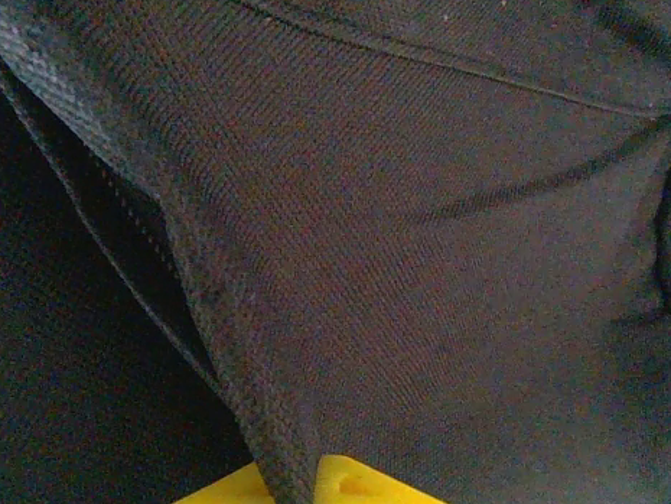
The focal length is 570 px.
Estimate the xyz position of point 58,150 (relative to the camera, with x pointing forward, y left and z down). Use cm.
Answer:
(8.2, 4.1, -1.5)

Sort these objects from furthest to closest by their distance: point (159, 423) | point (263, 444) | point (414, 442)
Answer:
1. point (414, 442)
2. point (159, 423)
3. point (263, 444)

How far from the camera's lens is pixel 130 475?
0.097 meters

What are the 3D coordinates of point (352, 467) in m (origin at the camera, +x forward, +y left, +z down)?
(0.084, -0.003, 0.032)

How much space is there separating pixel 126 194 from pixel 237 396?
3.5 cm

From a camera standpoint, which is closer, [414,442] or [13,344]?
[13,344]

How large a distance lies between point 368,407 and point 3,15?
10.3 cm

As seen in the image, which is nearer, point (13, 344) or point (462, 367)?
point (13, 344)

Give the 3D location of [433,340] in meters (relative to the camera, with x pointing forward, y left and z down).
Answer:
(0.143, -0.024, 0.022)

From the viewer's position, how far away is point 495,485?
160 mm

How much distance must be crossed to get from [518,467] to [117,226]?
5.38 inches

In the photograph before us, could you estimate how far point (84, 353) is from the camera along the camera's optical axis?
93 mm

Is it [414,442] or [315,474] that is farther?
[414,442]

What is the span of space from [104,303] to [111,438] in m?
0.024

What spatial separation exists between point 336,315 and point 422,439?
0.045 metres

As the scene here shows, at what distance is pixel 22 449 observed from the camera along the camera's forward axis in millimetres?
88

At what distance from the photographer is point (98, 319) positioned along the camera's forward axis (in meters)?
0.093

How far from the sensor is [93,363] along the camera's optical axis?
9.3cm

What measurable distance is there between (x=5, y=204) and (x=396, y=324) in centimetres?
8.6

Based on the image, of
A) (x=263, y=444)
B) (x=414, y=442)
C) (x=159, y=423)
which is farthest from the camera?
(x=414, y=442)

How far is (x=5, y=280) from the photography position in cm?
8.6

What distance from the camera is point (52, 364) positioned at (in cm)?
9.0

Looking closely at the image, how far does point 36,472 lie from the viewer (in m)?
0.089
